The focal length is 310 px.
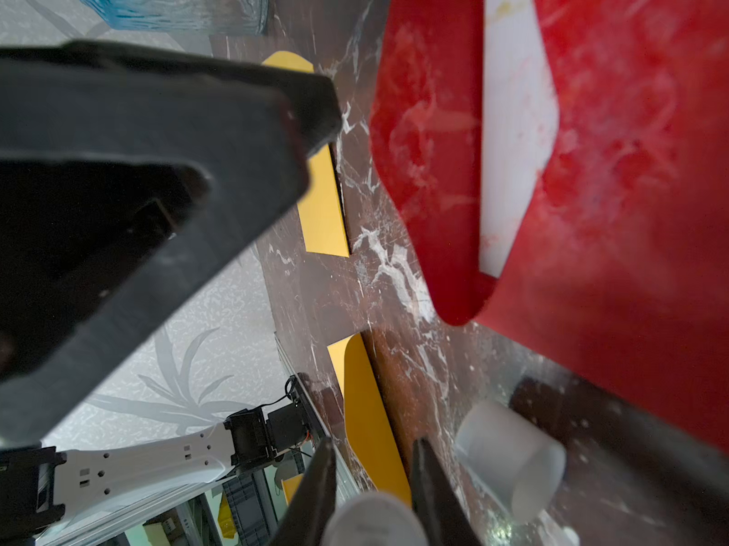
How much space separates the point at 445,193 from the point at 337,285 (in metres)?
0.161

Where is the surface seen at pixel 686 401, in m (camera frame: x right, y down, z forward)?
(0.065, 0.024, 0.060)

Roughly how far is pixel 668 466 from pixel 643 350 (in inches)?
1.01

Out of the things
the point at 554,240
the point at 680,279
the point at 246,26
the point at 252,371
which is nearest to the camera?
the point at 680,279

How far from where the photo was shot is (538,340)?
0.088m

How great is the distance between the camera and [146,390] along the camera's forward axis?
716 millimetres

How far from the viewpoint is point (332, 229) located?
222 mm

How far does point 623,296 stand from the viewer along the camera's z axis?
66 mm

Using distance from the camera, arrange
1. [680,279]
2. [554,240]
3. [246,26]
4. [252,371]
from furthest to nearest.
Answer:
[252,371], [246,26], [554,240], [680,279]

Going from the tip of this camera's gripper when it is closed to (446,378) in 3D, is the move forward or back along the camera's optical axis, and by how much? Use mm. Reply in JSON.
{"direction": "forward", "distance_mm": 43}

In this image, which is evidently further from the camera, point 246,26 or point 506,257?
point 246,26

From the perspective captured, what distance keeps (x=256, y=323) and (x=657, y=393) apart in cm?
82.0

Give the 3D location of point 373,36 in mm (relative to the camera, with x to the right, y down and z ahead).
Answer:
(4, -92, 129)

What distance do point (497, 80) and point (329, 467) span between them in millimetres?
103

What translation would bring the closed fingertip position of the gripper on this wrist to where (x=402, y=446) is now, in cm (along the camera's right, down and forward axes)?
(2.2, 5.5, 10.7)

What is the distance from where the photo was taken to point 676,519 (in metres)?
0.067

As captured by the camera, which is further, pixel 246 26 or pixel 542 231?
pixel 246 26

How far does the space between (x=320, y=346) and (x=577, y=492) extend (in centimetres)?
29.6

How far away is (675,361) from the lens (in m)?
0.061

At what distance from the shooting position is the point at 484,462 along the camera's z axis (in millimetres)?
89

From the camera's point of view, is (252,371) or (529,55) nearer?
(529,55)

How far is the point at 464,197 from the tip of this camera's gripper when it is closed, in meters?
0.079

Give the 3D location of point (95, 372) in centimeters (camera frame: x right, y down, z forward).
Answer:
(-5.1, 1.8, 6.0)

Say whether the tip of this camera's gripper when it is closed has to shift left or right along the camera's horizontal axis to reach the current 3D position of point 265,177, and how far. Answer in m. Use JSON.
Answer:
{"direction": "left", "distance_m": 0.019}

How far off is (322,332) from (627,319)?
29.1 centimetres

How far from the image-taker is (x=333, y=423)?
0.396 metres

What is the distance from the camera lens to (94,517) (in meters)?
0.338
